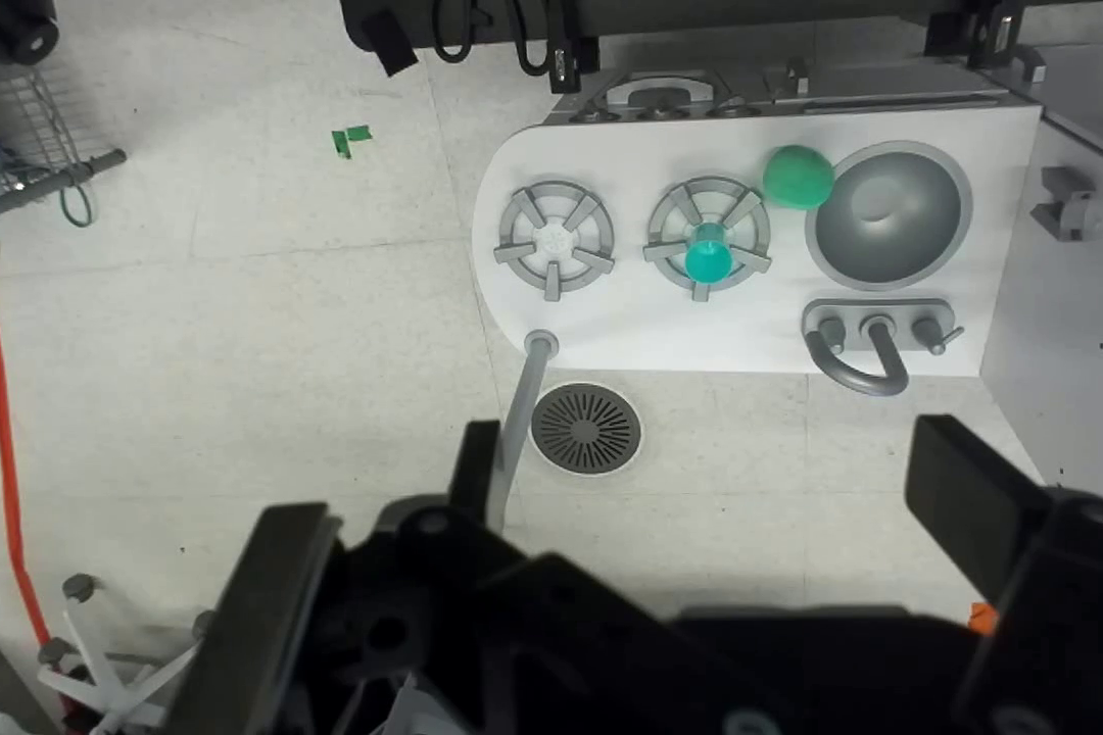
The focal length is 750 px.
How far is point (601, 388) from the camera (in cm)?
159.0
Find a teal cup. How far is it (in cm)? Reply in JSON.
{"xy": [709, 258], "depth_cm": 81.9}
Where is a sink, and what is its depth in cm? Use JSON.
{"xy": [897, 218], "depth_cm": 80.9}
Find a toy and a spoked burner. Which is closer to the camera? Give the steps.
Toy: pixel (799, 179), depth ~ 76.2 cm
Spoked burner: pixel (665, 216), depth ~ 83.8 cm
Depths: 76.2 < 83.8
Answer: toy
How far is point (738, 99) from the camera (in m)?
0.83
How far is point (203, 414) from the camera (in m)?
1.81
